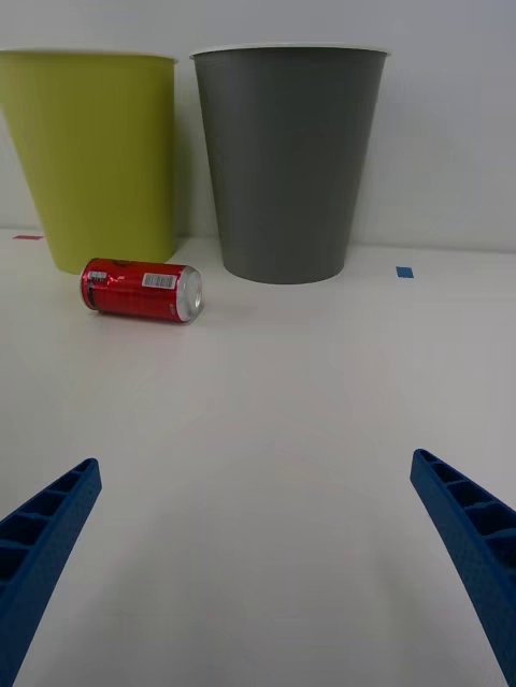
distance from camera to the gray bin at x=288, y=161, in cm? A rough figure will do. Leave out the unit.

41

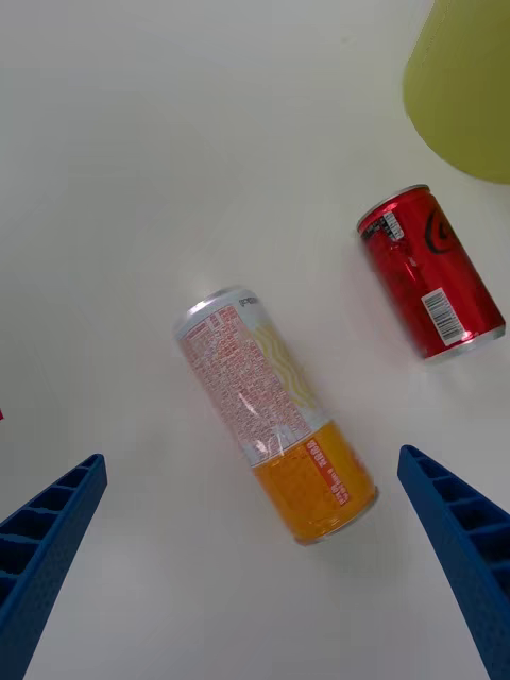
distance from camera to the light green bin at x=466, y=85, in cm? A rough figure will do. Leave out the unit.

28

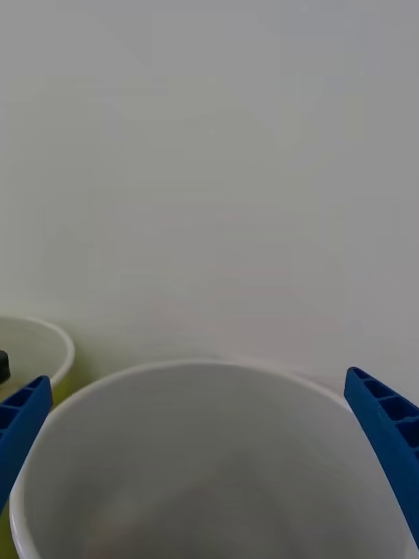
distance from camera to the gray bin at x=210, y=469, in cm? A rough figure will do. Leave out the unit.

31

